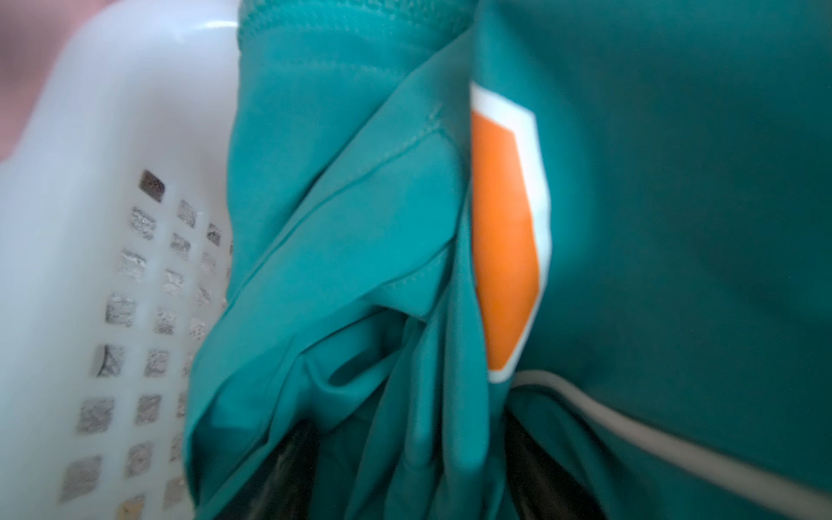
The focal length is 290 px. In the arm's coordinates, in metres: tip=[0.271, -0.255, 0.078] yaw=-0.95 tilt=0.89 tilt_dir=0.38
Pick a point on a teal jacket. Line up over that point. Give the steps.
Teal jacket: pixel (530, 188)
Going straight down, the gripper lands at: (409, 431)
Error right in the image ≈ 0.012 m
Error up in the image ≈ 0.051 m
Image right, in the arm's axes = (cos(yaw), sin(yaw)) = (cos(-0.95), sin(-0.95)) = (0.582, -0.813)
Image up, in the arm's axes = (-sin(yaw), cos(yaw)) = (0.813, 0.582)
Move = error right · image right + error up · image up = 0.012 · (0.582, -0.813) + 0.051 · (0.813, 0.582) = (0.048, 0.020) m
New position = tip + move = (0.271, -0.255) + (0.048, 0.020) = (0.319, -0.235) m
Distance to move = √(0.048² + 0.020²) = 0.052 m
Already lined up (within 0.02 m)? 0.052 ≥ 0.02, so no
